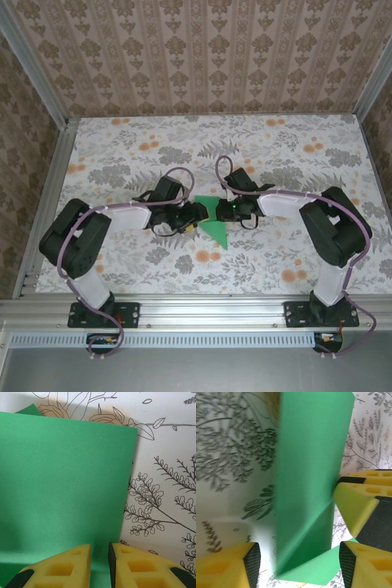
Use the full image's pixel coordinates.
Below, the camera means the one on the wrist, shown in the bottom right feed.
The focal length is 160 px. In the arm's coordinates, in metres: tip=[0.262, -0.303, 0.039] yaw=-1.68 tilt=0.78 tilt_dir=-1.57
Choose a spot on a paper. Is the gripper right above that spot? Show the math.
Paper: pixel (307, 474)
Going straight down, the gripper lands at: (275, 531)
Gap right in the image ≈ 0.027 m
Gap up in the image ≈ 0.036 m
Image right, in the arm's axes = (cos(yaw), sin(yaw)) = (cos(-1.68), sin(-1.68)) = (-0.109, -0.994)
Image up, in the arm's axes = (-sin(yaw), cos(yaw)) = (0.994, -0.109)
Move = gap right × image right + gap up × image up = 0.027 × (-0.109, -0.994) + 0.036 × (0.994, -0.109) = (0.033, -0.031) m
New position = tip + move = (0.262, -0.303) + (0.033, -0.031) = (0.295, -0.334) m
Length of the move = √(0.033² + (-0.031)²) = 0.045 m
Lined up (within 0.02 m)? 0.045 ≥ 0.02, so no
